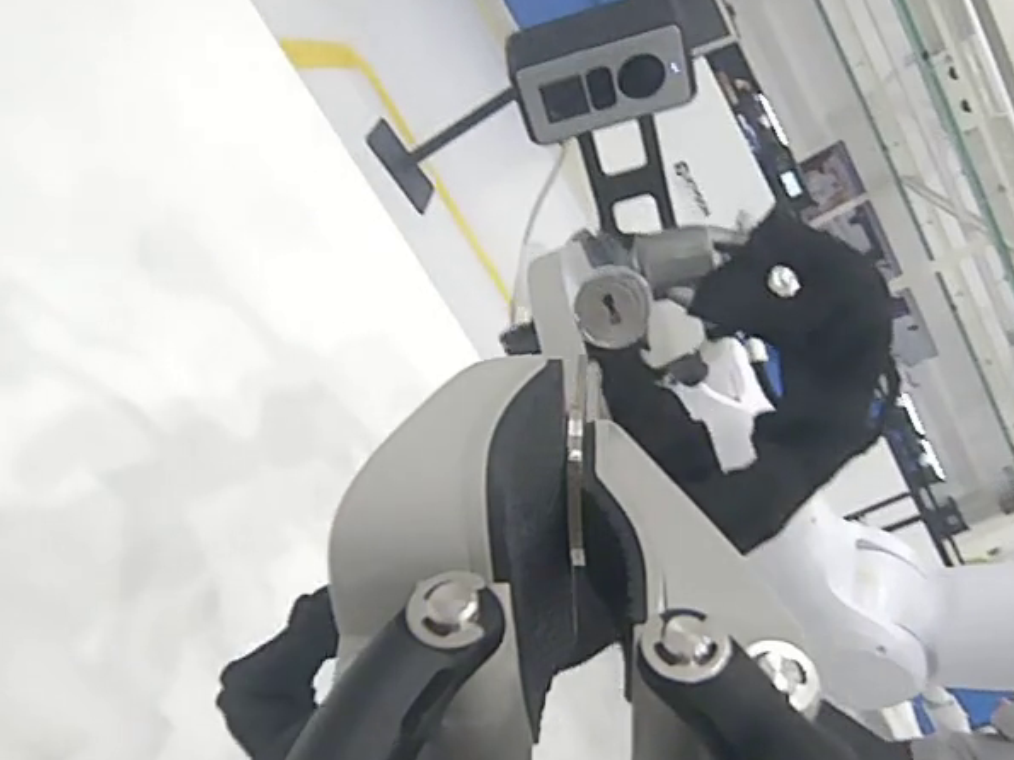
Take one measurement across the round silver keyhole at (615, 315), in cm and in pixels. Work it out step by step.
Real span ≈ 2.1 cm
Endpoints: (615, 266), (615, 350)
Span in pixels = 350 − 266 = 84 px
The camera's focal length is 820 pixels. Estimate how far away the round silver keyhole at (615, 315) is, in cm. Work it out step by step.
Depth = focal length × real span ÷ span in pixels = 820 × 2.1 ÷ 84 = 20.5 cm
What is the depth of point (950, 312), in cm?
532.2
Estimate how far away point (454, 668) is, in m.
0.09
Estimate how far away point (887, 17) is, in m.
4.77
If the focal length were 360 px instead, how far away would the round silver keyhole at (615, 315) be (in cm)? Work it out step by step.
Depth = focal length × real span ÷ span in pixels = 360 × 2.1 ÷ 84 = 9.0 cm
